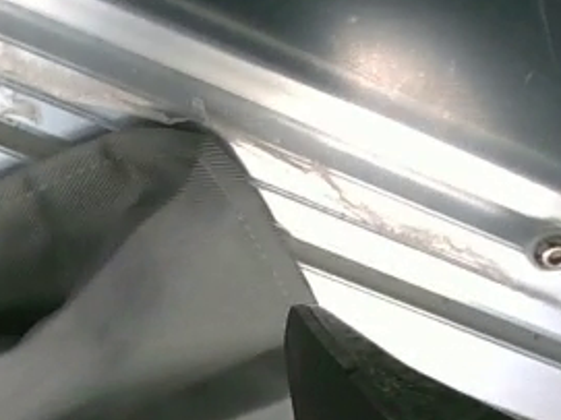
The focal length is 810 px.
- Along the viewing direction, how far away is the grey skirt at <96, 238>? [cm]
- About 21.0 centimeters.
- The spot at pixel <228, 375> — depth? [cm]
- About 23.7 centimeters.
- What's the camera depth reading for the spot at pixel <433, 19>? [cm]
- About 18.9 centimeters.
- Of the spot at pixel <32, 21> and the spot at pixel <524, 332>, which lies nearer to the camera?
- The spot at pixel <32, 21>.
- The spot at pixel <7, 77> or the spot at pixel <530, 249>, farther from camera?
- The spot at pixel <530, 249>.
